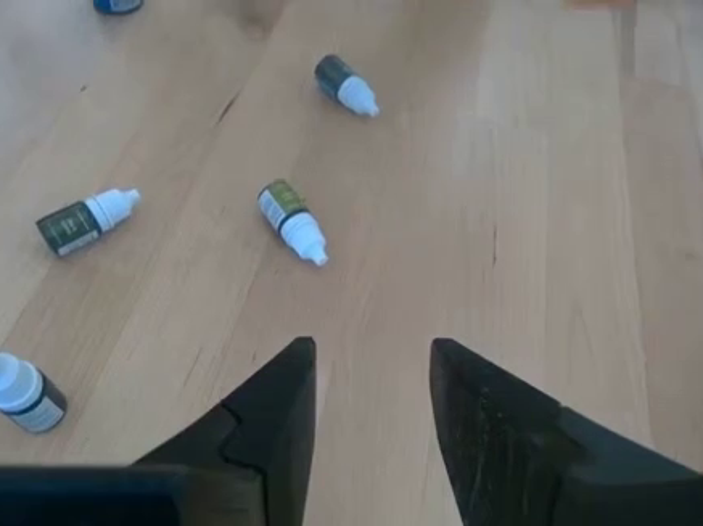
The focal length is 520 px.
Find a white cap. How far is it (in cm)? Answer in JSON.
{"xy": [354, 95], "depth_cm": 30.1}
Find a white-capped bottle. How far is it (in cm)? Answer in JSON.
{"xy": [283, 208], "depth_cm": 24.9}
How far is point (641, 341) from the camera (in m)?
0.242
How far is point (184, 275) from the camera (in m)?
0.245
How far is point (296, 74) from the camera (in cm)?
32.7
